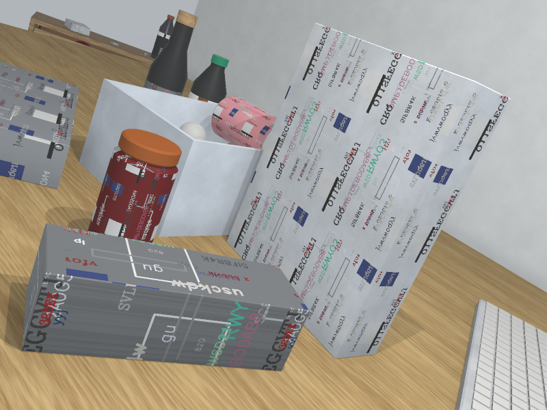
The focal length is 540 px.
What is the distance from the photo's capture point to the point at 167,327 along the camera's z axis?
0.40 metres

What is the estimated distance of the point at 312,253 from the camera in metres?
0.56

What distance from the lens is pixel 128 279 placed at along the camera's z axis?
0.38 meters

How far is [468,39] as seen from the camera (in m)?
1.19

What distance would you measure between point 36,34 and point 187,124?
985mm

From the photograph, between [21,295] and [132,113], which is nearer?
[21,295]

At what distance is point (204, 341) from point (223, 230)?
0.28m

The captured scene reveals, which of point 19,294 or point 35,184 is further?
point 35,184

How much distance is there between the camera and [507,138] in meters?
1.12

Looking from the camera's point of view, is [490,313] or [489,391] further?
[490,313]

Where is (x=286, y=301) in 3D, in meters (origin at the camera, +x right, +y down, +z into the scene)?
(0.010, 0.080, 0.441)

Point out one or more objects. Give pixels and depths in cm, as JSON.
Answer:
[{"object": "jar", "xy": [136, 186], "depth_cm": 47.6}, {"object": "box", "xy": [361, 181], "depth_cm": 51.5}]

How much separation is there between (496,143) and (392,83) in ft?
2.41

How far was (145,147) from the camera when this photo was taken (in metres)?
0.47

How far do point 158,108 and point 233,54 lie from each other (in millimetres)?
988

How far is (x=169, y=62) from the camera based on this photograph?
0.82 meters

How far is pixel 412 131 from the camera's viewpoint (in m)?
0.48

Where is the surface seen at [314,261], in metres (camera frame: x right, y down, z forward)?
(0.042, 0.058, 0.551)
